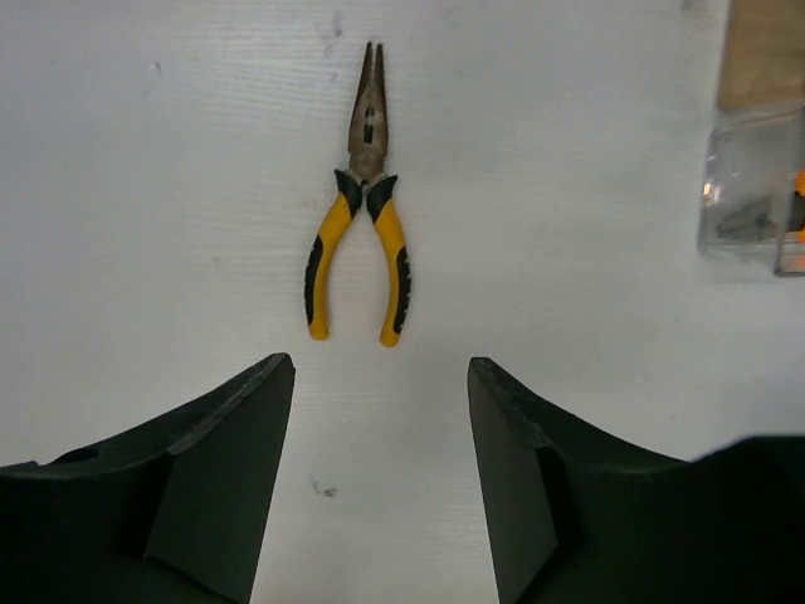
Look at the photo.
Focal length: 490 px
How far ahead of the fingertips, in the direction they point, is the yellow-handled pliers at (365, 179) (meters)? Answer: 0.140
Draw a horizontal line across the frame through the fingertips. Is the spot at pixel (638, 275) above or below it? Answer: above
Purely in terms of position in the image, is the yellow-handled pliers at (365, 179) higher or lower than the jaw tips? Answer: higher
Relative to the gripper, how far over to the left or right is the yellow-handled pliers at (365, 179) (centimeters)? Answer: left 1.2
